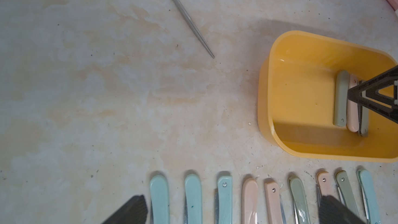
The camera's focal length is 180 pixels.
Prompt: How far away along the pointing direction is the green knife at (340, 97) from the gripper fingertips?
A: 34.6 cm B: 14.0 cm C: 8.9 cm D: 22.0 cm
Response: D: 22.0 cm

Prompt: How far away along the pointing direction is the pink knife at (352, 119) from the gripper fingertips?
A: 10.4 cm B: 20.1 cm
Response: B: 20.1 cm

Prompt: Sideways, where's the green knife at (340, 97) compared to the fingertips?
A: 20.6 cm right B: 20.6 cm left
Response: A: 20.6 cm right

